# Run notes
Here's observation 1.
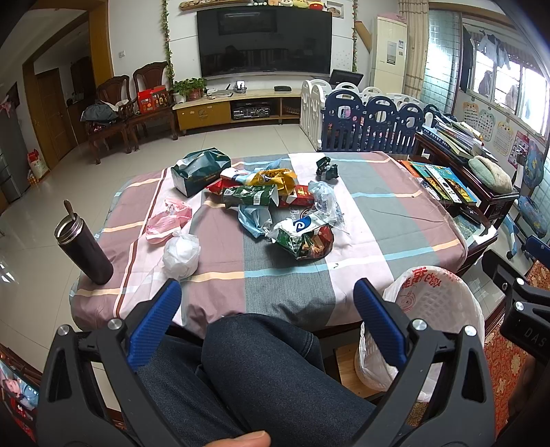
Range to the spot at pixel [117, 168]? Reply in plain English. About 1.857 m.
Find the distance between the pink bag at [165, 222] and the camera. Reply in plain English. Around 0.430 m.
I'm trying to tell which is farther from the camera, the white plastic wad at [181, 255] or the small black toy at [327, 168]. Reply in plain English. The farther one is the small black toy.
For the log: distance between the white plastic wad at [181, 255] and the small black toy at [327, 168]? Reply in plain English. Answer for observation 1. About 0.446 m, straight-line.
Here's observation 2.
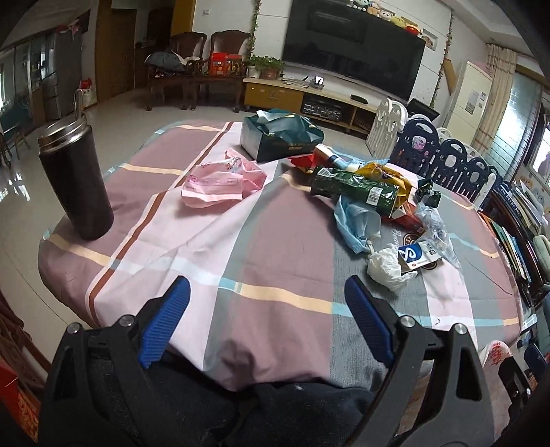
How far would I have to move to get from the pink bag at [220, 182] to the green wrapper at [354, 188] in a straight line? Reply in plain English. Looks like 0.186 m.
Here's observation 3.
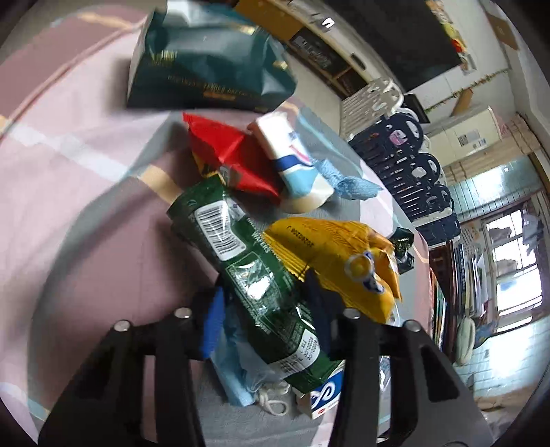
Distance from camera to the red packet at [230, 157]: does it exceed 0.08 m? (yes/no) yes
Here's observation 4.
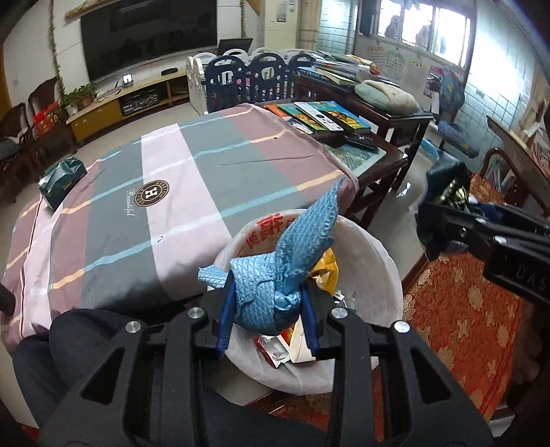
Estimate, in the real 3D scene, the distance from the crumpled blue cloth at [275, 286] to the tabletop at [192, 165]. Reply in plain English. approx 0.433 m
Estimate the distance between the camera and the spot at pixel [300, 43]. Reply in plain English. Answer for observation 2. Roughly 1.798 m.
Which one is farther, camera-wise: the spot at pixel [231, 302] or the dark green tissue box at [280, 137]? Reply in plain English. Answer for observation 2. It would be the dark green tissue box at [280, 137].
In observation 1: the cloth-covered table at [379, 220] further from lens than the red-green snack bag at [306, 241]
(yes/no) yes
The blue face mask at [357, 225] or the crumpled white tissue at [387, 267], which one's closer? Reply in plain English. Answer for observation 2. The crumpled white tissue sits closer.
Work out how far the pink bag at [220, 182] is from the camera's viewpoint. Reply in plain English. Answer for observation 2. About 0.278 m.
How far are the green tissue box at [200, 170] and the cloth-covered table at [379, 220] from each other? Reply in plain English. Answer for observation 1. Just about 0.483 m.
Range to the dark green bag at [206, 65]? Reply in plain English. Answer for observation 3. About 0.127 m from the camera.
